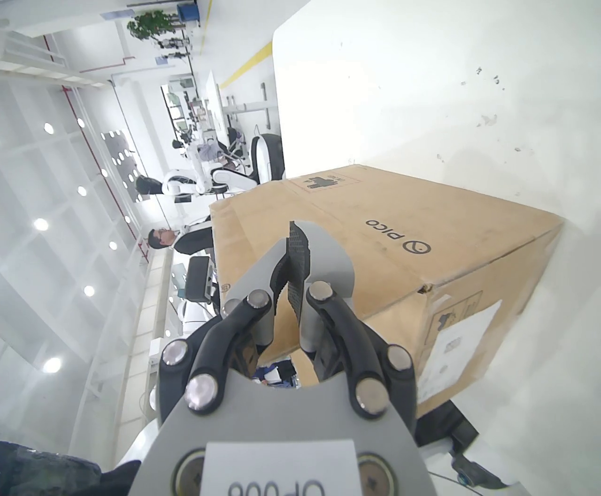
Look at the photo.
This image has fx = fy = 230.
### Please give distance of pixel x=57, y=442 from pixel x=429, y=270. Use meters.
5.53 metres

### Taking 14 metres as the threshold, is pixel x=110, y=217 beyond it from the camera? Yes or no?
no

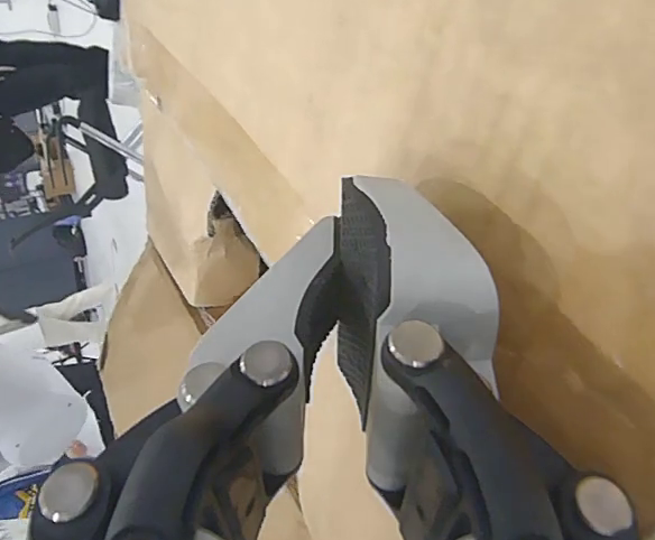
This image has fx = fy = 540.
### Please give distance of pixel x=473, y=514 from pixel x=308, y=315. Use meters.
0.05 metres

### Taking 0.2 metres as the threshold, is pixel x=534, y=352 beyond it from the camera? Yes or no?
no

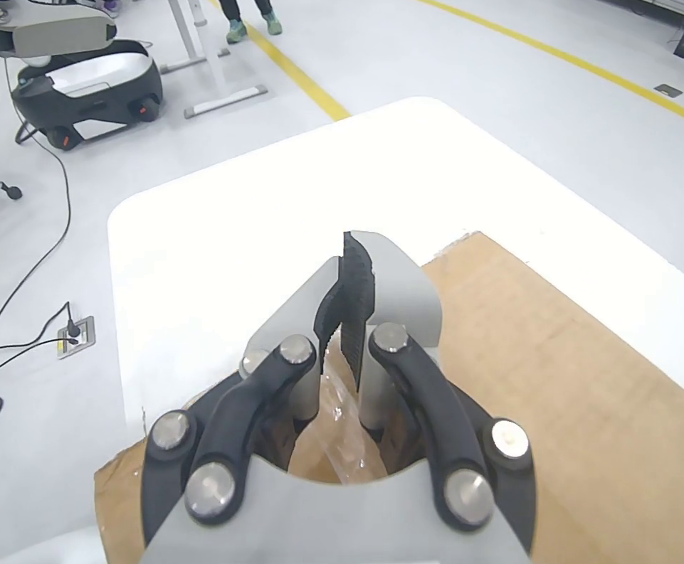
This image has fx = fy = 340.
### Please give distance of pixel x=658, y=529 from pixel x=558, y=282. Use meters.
0.29 metres

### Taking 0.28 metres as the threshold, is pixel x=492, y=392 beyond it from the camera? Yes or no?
no

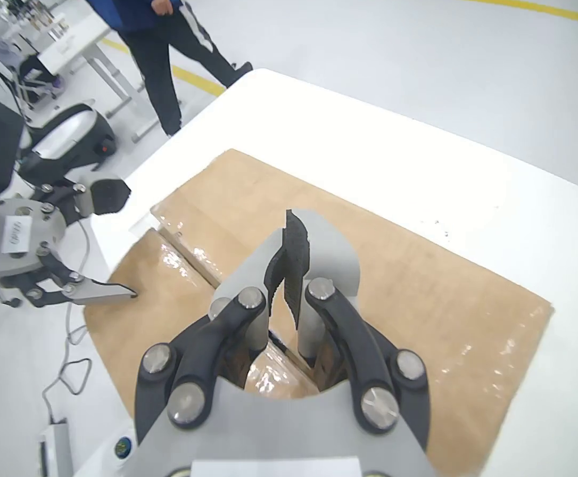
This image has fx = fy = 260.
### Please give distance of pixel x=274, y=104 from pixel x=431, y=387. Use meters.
0.59 metres

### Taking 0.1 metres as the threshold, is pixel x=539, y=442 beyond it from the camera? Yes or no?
yes

